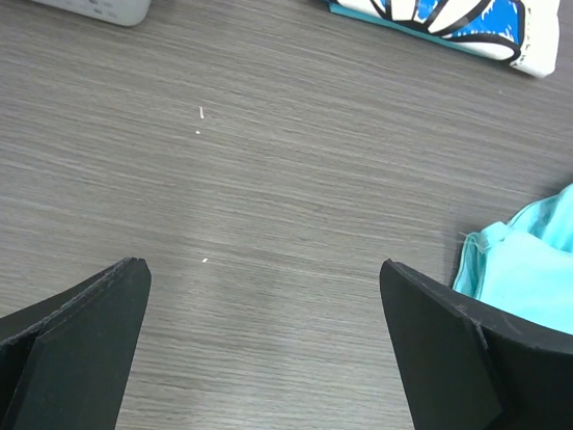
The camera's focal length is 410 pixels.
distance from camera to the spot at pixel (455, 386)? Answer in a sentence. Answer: The spot at pixel (455, 386) sits 9.2 centimeters from the camera.
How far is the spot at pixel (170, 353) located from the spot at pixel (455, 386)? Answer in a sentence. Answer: Measured point to point, the spot at pixel (170, 353) and the spot at pixel (455, 386) are 21.6 centimeters apart.
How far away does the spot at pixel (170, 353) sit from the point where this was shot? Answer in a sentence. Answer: Measured from the camera, the spot at pixel (170, 353) is 26.7 centimeters away.
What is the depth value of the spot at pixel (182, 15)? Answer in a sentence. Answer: The spot at pixel (182, 15) is at a depth of 34.2 centimeters.
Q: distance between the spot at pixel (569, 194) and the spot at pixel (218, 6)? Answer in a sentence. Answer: The 3D distance between the spot at pixel (569, 194) and the spot at pixel (218, 6) comes to 34.6 centimeters.
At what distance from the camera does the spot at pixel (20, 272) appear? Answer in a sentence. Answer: The spot at pixel (20, 272) has a depth from the camera of 25.9 centimeters.
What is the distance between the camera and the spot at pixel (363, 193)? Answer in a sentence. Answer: The estimated depth of the spot at pixel (363, 193) from the camera is 33.6 centimeters.
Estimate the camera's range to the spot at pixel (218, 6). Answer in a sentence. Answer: The spot at pixel (218, 6) appears at a camera distance of 35.3 centimeters.
